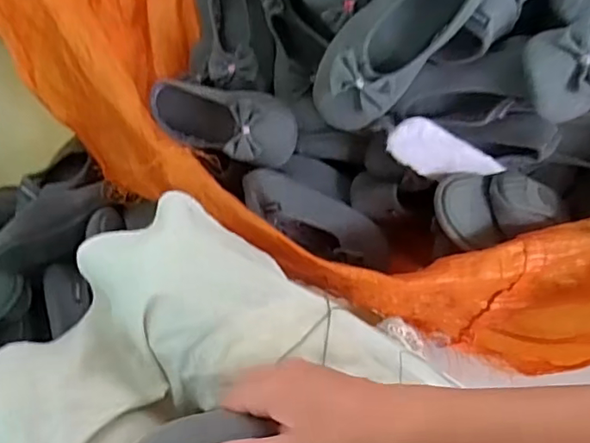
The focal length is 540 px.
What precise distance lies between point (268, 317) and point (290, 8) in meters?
0.48

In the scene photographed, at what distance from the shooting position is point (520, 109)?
662mm

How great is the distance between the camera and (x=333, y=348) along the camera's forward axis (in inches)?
16.68

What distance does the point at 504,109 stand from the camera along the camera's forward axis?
67.1 cm

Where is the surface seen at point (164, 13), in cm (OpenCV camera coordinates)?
(-19.9, -30.6, 89.9)

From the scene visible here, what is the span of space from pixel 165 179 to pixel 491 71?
1.345 ft

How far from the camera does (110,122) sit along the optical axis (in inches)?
30.04

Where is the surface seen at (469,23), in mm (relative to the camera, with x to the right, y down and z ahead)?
(190, -206, 629)

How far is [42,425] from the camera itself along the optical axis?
0.40 m

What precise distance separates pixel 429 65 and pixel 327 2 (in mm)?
134

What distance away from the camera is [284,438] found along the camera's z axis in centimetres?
30.7

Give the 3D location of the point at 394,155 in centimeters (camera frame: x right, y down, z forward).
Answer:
(12.4, -7.4, 69.1)

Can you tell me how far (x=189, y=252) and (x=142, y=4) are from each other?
636 millimetres

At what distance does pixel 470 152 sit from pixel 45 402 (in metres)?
0.54

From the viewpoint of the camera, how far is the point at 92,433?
1.336 feet

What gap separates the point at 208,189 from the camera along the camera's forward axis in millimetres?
686

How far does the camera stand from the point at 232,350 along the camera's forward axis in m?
0.41

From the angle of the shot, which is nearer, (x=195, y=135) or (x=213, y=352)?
(x=213, y=352)

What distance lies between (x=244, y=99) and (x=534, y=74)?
14.17 inches
